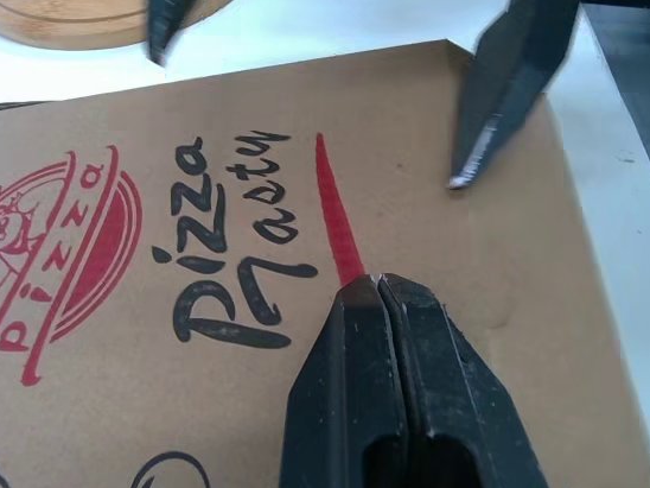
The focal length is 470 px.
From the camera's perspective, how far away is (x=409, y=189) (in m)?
0.12

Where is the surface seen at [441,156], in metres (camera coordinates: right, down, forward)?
(0.031, -0.023, 0.122)

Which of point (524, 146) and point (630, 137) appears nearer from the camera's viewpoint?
point (524, 146)

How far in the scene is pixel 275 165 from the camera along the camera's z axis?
5.37 inches

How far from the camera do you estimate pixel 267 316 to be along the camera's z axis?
11.1 centimetres

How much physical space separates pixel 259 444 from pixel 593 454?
0.206ft

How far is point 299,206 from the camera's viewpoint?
4.98 inches

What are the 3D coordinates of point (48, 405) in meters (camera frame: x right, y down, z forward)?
(-0.066, 0.038, 0.112)

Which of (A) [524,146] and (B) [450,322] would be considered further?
(A) [524,146]

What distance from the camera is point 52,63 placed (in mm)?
260

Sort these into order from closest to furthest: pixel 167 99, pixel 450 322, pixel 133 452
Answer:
pixel 450 322, pixel 133 452, pixel 167 99

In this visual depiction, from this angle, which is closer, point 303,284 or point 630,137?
point 303,284

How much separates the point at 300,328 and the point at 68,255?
7.7 cm

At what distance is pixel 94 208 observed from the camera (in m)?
0.14

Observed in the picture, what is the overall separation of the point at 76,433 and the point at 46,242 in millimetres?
62

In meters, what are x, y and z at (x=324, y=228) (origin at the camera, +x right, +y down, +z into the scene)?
(0.000, -0.004, 0.121)

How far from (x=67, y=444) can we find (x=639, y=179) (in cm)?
20.3

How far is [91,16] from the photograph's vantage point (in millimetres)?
261

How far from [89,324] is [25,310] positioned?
2.3 centimetres

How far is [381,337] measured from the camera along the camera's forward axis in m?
0.07

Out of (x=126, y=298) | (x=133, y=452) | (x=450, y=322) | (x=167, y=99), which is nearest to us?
(x=450, y=322)

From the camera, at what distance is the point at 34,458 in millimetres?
106

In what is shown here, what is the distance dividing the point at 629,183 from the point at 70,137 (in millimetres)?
206
